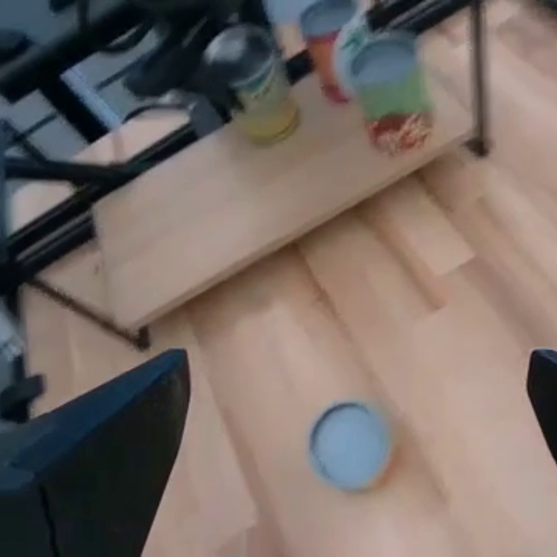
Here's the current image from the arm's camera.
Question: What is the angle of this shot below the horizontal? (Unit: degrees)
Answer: 52

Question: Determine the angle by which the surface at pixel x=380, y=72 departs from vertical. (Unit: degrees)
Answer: 87

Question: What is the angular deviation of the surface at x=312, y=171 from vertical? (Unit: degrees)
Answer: 89

